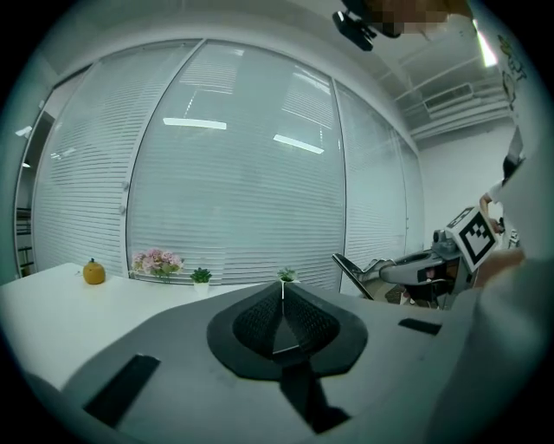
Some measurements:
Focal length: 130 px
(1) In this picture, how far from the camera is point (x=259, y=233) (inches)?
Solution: Somewhere near 21.5 inches.
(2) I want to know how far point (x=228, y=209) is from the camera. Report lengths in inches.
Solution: Estimated at 19.8 inches.
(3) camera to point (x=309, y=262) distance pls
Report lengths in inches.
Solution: Roughly 25.0 inches.
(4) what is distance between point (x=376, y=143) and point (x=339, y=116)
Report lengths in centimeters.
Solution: Around 50.7 centimeters.
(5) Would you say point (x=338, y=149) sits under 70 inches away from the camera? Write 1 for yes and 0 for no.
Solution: 1
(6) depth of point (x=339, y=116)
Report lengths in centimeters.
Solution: Estimated at 75.0 centimeters.
